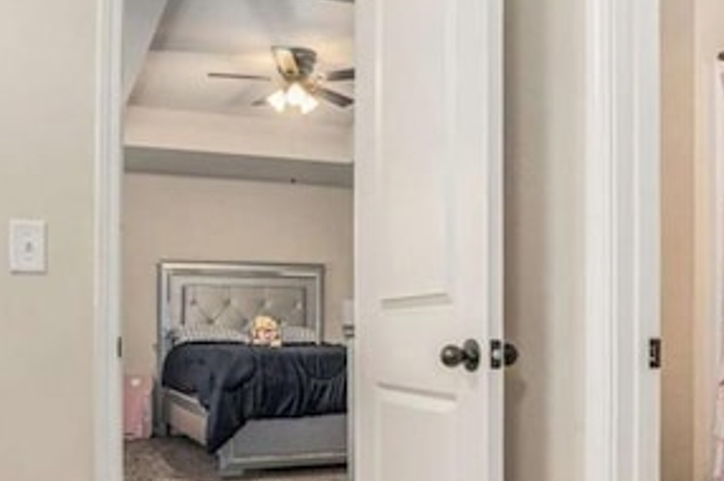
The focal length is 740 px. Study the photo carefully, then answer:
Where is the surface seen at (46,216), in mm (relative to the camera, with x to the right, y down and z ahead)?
(-795, -57, 1828)

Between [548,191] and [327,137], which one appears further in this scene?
[327,137]

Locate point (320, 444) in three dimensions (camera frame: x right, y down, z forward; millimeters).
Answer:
(-274, 1295, 4586)

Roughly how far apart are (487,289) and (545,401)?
0.31 metres

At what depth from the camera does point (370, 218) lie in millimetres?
2038

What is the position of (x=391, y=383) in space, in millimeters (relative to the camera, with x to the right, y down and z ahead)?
(68, 363, 1847)

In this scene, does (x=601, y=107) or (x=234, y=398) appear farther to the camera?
(x=234, y=398)

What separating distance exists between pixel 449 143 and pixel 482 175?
160 mm

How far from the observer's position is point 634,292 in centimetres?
144

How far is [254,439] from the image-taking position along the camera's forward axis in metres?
4.39

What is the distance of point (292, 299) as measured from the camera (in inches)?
269

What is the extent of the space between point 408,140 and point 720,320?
1.36 meters

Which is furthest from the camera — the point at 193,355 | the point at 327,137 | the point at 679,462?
the point at 327,137

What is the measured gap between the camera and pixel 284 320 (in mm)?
6753

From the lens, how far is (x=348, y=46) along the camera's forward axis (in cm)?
452

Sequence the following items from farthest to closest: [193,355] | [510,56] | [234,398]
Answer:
[193,355] > [234,398] > [510,56]

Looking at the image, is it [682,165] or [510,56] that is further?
[682,165]

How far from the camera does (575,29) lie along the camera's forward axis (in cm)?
157

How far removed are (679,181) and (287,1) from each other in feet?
6.74

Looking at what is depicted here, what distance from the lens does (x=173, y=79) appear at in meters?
4.95

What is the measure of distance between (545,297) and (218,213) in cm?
529

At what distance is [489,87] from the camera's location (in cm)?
153

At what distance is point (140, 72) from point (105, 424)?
10.7ft
